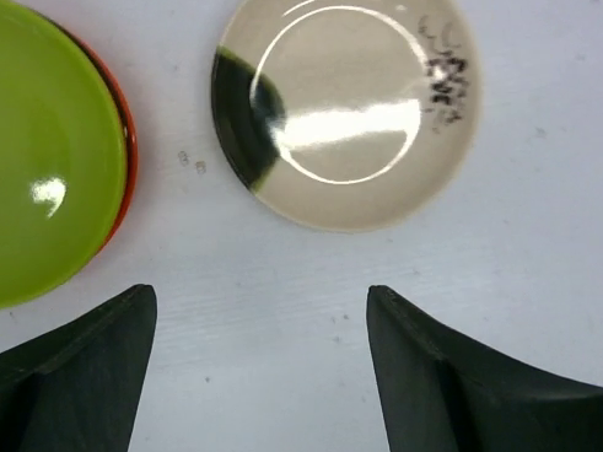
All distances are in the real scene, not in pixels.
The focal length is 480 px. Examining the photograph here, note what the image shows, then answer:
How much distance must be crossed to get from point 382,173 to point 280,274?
87 mm

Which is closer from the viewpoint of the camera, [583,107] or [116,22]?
[116,22]

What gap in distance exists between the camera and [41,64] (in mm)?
234

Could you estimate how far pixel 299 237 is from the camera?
293 millimetres

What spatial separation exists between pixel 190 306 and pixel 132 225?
60mm

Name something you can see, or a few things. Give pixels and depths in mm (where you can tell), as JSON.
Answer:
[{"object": "orange plate", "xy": [133, 170]}, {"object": "unloaded beige plate", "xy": [348, 89], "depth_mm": 285}, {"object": "table", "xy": [570, 249], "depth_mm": 316}]

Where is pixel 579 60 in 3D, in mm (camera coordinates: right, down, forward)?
(168, -100, 299)

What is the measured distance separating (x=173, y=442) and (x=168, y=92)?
219 millimetres

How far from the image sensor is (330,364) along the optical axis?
307mm

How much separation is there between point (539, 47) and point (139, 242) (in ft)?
0.874

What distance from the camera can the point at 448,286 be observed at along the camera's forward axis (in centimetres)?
30.9

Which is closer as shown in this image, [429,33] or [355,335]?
[429,33]

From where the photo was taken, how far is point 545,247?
1.029ft

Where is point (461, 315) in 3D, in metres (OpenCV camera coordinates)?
(0.103, 0.058, 0.313)

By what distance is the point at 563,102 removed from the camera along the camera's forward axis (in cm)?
30.2

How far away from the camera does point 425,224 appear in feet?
0.990

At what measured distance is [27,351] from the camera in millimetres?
88

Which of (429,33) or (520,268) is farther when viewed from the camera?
(520,268)
